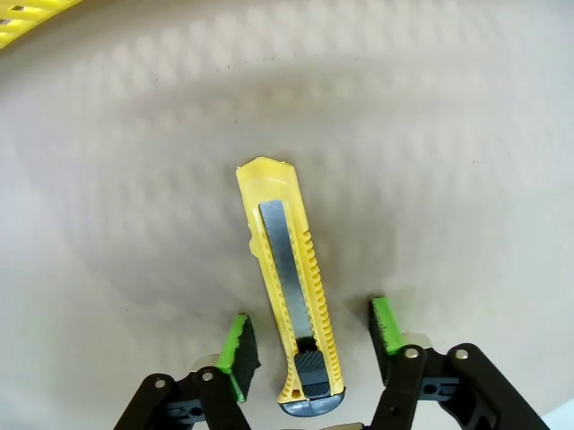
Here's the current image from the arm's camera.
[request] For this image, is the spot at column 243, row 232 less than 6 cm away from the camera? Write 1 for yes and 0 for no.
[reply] 0
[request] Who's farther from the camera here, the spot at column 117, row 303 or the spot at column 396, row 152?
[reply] Looks like the spot at column 117, row 303.
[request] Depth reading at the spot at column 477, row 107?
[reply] 11.7 cm from the camera.
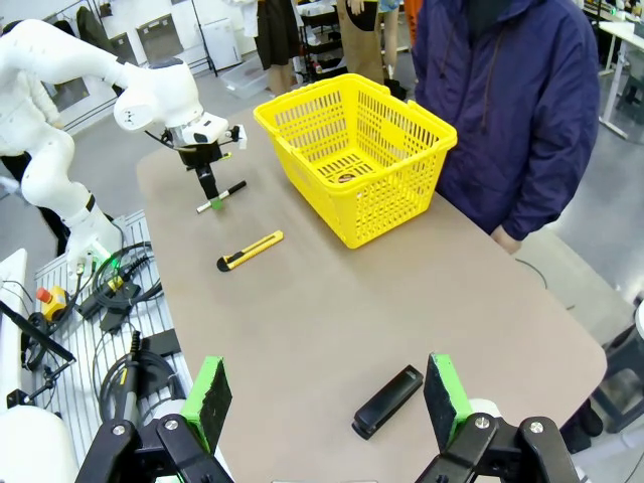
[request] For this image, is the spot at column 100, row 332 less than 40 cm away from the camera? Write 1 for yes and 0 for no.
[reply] 0
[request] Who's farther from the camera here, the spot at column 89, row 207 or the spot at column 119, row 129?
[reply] Looks like the spot at column 119, row 129.
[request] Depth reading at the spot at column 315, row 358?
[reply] 55.7 cm from the camera.
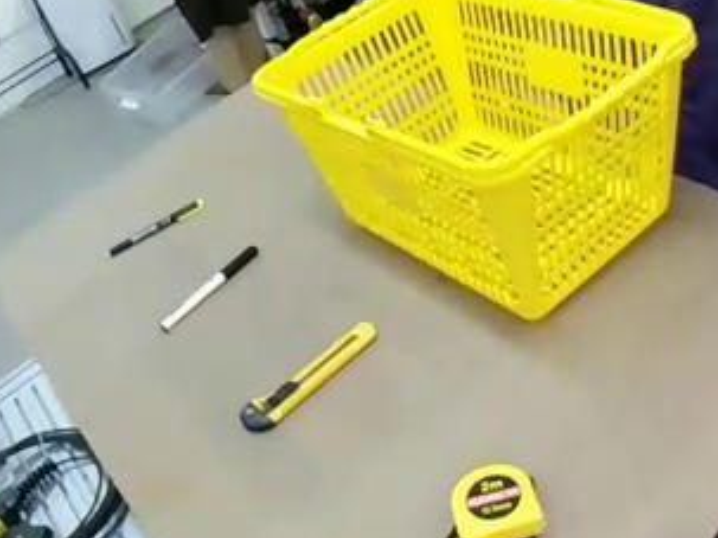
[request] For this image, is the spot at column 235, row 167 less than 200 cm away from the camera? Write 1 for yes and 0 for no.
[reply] 1
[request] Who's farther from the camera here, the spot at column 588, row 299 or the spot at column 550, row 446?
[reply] Looks like the spot at column 588, row 299.
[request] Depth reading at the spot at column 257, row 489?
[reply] 67.7 cm from the camera.
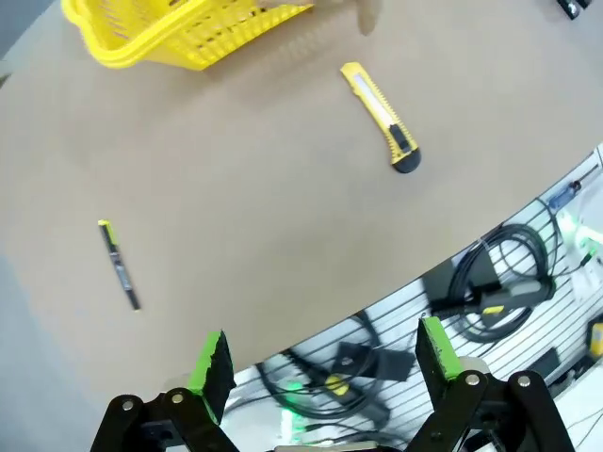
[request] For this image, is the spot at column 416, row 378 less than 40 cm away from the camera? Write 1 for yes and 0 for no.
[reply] 0
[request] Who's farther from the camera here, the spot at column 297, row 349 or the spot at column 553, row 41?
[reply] Looks like the spot at column 297, row 349.
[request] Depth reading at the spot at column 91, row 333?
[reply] 44.1 cm from the camera.
